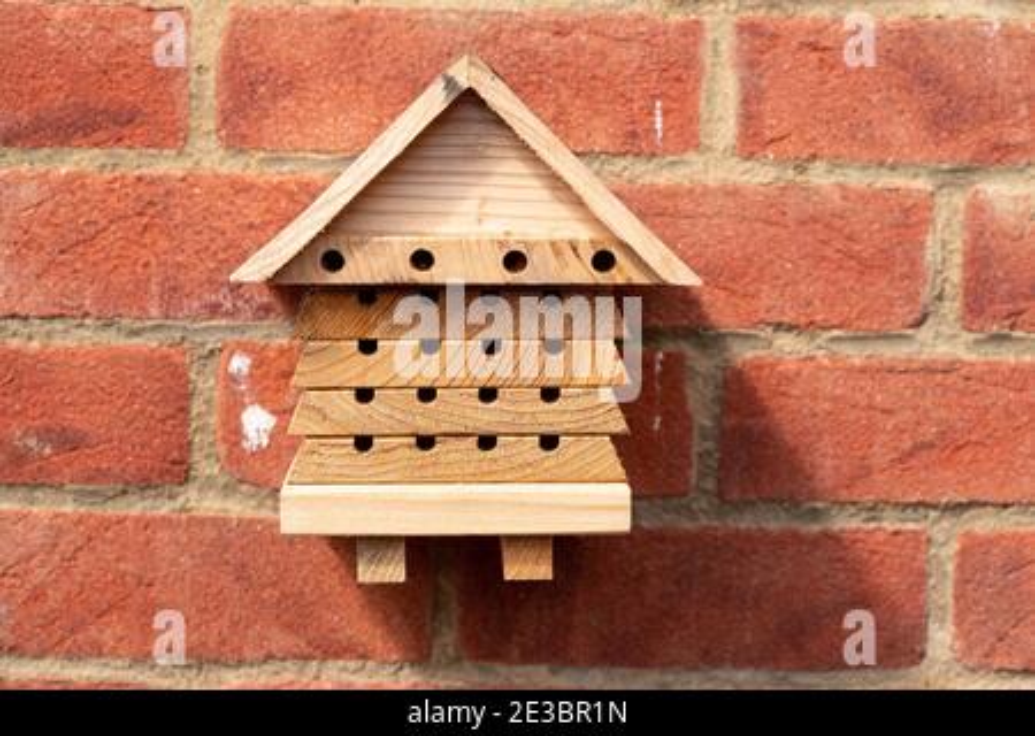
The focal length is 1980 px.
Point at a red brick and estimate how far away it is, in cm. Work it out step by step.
Position in the image: (408, 54)
Edges: (219, 72), (698, 77)
Size in pixels = √((698 − 219)² + (77 − 72)²) = 479 px
True size ≈ 21.9 cm
Depth = focal length × true size / size in pixels = 1980 × 21.9 / 479 = 90.5 cm
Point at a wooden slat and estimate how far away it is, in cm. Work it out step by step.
Position in the image: (463, 261)
Edges: (293, 261), (642, 265)
Size in pixels = √((642 − 293)² + (265 − 261)²) = 349 px
True size ≈ 14.6 cm
Depth = focal length × true size / size in pixels = 1980 × 14.6 / 349 = 82.8 cm
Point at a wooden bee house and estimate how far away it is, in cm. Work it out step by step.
Position in the image: (458, 412)
Edges: (403, 578), (472, 58)
Size in pixels = √((472 − 403)² + (578 − 58)²) = 525 px
True size ≈ 22.0 cm
Depth = focal length × true size / size in pixels = 1980 × 22.0 / 525 = 83.0 cm
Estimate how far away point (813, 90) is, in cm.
91.4
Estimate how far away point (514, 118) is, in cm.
81.9
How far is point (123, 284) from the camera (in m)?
0.906
